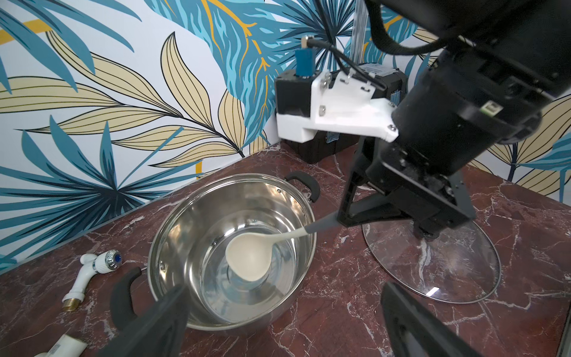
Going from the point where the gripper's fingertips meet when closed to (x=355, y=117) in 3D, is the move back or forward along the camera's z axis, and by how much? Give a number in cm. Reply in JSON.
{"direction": "forward", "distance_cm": 4.9}

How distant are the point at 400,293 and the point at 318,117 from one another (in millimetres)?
115

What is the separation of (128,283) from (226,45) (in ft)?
1.731

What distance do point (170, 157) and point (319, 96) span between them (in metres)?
0.537

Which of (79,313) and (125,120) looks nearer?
(79,313)

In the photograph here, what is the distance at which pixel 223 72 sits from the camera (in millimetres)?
548

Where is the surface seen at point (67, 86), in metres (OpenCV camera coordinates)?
(-0.420, -0.166, 0.386)

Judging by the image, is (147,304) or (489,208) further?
(489,208)

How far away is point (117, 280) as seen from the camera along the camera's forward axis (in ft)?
1.305

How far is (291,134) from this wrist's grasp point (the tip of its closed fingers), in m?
0.111

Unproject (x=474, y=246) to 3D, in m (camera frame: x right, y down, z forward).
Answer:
(0.383, 0.130, 0.403)

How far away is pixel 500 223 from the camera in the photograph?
1.431ft

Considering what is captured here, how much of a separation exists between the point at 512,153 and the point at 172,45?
35.77 inches

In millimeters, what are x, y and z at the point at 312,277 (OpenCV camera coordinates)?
(52, 177, 379)

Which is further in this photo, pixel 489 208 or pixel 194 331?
pixel 489 208

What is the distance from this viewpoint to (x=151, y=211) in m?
0.526

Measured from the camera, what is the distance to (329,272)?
383 mm

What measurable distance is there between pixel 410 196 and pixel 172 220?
37.3 cm

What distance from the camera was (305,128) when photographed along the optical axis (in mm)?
160

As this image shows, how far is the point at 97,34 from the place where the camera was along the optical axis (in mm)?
379

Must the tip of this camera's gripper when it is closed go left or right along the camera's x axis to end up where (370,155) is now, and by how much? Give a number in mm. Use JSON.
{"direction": "right", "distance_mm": 62}

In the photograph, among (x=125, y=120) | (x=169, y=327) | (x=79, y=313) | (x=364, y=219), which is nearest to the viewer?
(x=169, y=327)

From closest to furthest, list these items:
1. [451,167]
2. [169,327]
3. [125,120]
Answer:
[169,327], [451,167], [125,120]

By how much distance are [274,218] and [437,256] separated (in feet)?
1.090

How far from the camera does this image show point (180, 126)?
54.0 centimetres

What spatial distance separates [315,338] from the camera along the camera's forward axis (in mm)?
312

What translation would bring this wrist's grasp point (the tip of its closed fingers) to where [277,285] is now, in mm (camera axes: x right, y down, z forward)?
(-14, 136, 275)
